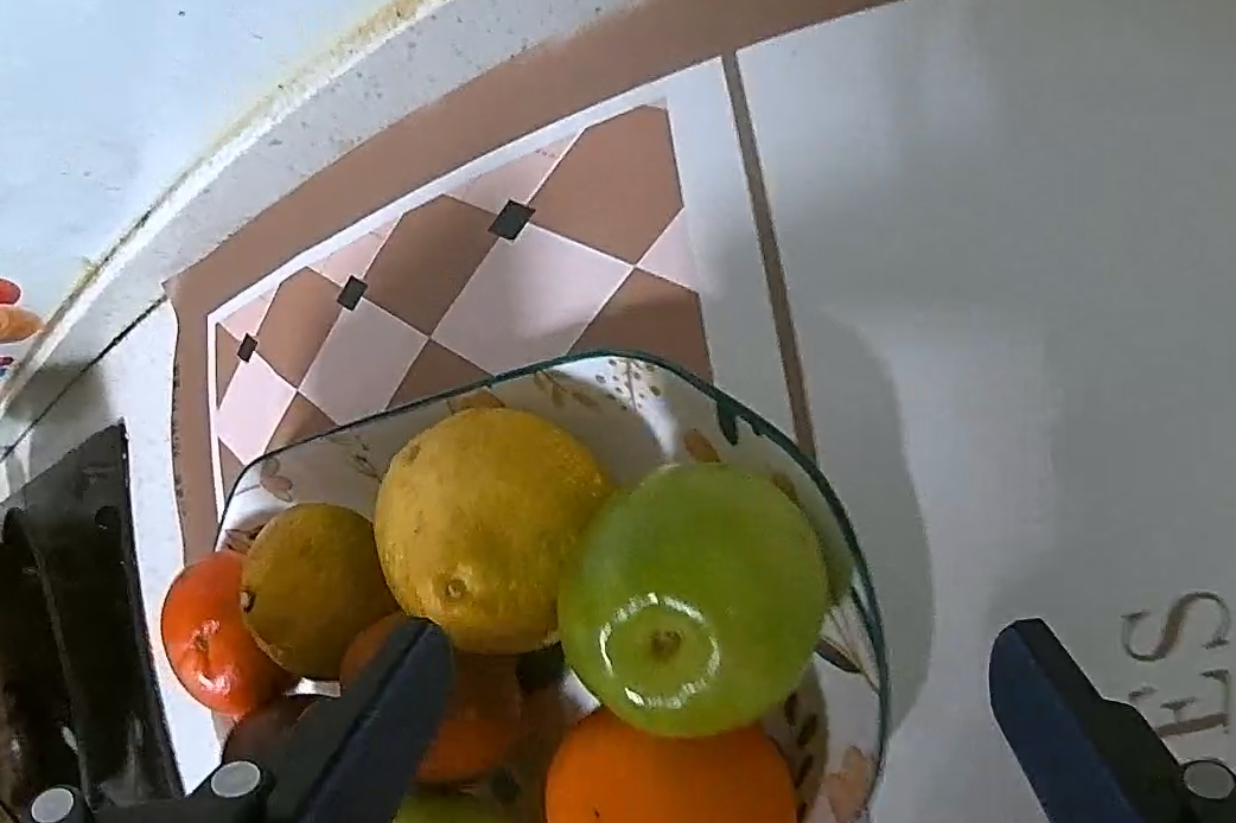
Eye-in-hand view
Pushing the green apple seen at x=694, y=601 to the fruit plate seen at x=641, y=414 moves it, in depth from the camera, farther
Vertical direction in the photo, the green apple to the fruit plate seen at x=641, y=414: up.
